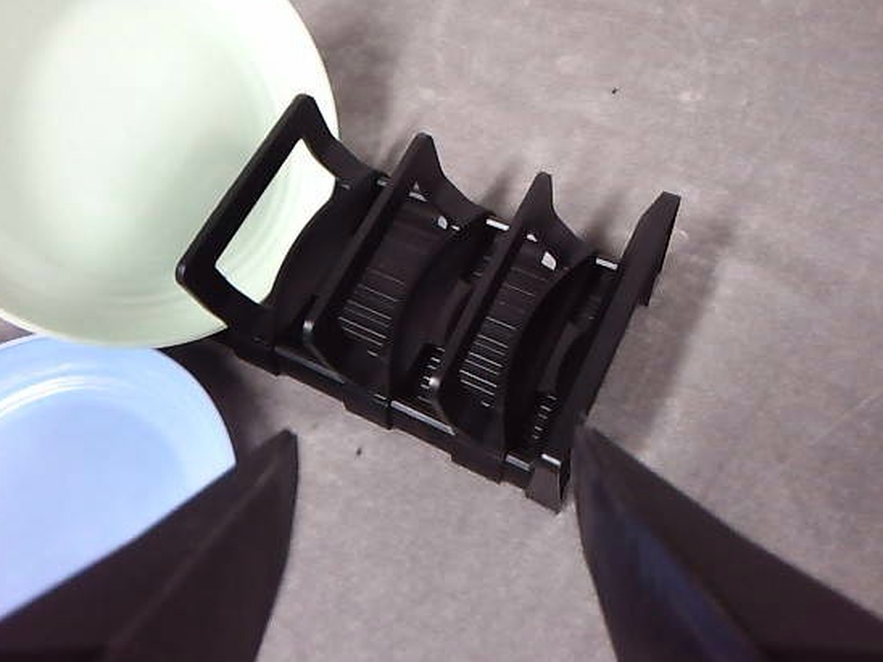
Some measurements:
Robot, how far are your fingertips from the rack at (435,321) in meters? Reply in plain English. roughly 0.219 meters
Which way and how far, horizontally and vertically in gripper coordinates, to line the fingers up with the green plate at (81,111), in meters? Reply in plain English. Move the gripper 0.157 meters left and 0.023 meters up.
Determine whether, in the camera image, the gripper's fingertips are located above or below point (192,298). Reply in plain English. In the camera image, the gripper's fingertips are below point (192,298).
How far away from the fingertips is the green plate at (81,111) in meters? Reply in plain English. It's 0.277 meters.
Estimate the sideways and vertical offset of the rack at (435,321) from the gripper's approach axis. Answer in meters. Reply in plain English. To center the rack at (435,321) on the tool axis, the gripper moves 0.001 meters right and 0.071 meters down.
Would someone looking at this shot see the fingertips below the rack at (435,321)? Yes.
